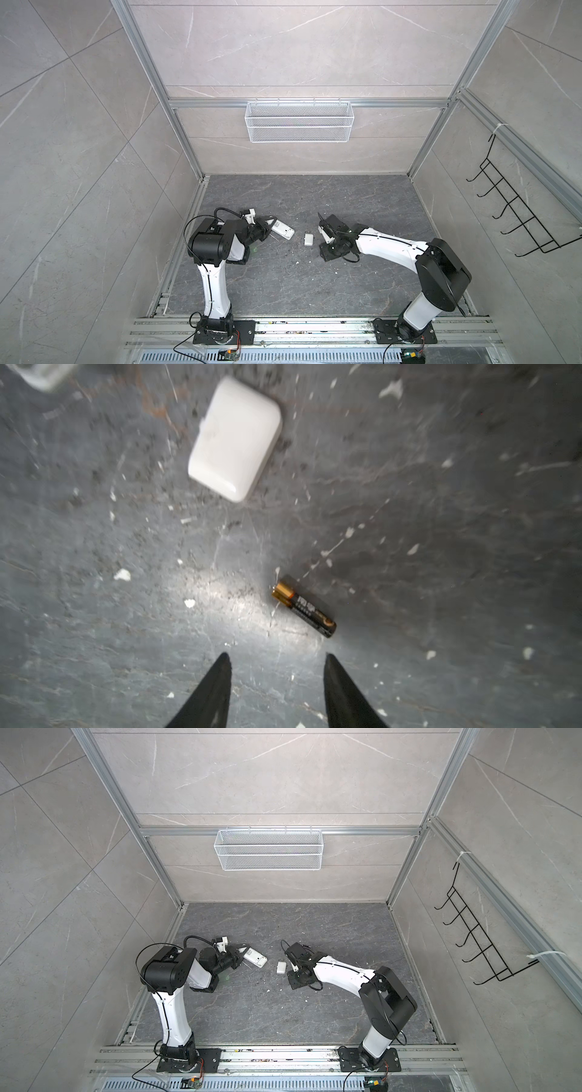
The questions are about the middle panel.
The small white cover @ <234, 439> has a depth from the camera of 0.11 m.
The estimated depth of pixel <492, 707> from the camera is 0.12 m.
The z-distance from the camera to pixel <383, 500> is 0.11 m.
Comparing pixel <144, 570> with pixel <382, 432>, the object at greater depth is pixel <144, 570>.
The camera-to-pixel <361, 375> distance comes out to 0.11 m.
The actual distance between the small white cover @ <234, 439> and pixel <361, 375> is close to 0.07 m.
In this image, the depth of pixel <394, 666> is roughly 0.13 m.
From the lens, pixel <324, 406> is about 0.11 m away.
